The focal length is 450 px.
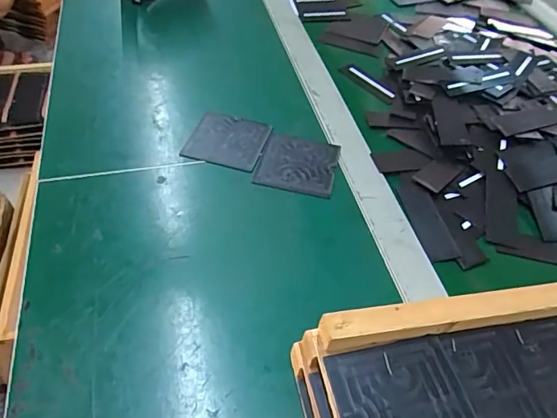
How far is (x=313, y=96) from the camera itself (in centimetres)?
55.5

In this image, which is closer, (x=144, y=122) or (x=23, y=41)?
(x=144, y=122)

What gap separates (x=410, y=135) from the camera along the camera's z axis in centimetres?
53.0

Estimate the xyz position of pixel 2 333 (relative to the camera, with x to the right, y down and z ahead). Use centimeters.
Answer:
(-49.9, 22.5, 81.5)

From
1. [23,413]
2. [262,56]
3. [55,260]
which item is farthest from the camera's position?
[262,56]

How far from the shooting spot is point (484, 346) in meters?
0.302

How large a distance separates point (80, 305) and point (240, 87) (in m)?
0.659

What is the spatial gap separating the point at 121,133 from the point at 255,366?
0.300m

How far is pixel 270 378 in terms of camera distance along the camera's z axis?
1.079 feet

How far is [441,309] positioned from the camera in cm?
30.0

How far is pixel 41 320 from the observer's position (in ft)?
1.135

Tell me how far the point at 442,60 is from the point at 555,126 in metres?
0.167

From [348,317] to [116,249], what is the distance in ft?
0.709

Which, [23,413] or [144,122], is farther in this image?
[144,122]

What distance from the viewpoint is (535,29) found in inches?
28.28

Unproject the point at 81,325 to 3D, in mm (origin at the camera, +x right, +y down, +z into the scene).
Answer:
(-151, 89, 346)

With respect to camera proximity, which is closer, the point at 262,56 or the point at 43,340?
the point at 43,340

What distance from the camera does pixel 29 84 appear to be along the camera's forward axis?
141.5cm

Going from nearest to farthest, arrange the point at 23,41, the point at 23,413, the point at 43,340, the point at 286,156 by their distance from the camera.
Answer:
1. the point at 23,413
2. the point at 43,340
3. the point at 286,156
4. the point at 23,41

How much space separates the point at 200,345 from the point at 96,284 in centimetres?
10.1

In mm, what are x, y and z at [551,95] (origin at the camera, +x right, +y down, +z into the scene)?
(339, -141, 559)

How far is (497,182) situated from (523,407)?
0.857 feet

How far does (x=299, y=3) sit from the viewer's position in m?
0.736
